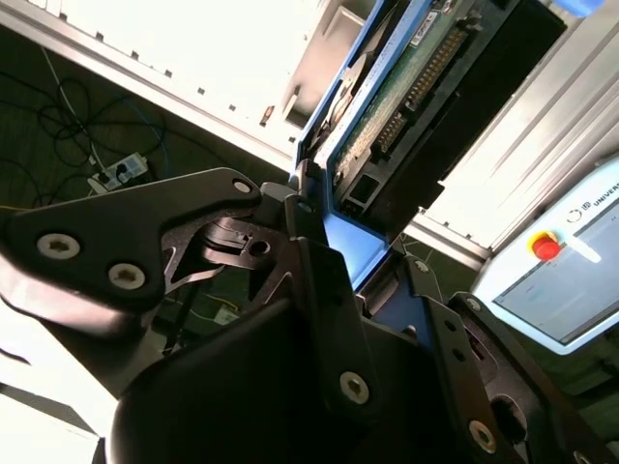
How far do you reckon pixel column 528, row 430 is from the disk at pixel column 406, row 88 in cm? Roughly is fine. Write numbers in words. ten centimetres
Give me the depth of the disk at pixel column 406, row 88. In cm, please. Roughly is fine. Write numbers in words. twelve centimetres
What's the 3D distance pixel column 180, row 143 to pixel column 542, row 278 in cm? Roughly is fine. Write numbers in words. one hundred nineteen centimetres
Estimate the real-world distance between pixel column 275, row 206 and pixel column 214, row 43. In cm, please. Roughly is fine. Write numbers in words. thirty-seven centimetres
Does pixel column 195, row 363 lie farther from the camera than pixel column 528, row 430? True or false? false
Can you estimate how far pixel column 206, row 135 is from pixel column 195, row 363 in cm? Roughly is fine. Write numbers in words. one hundred thirty-six centimetres
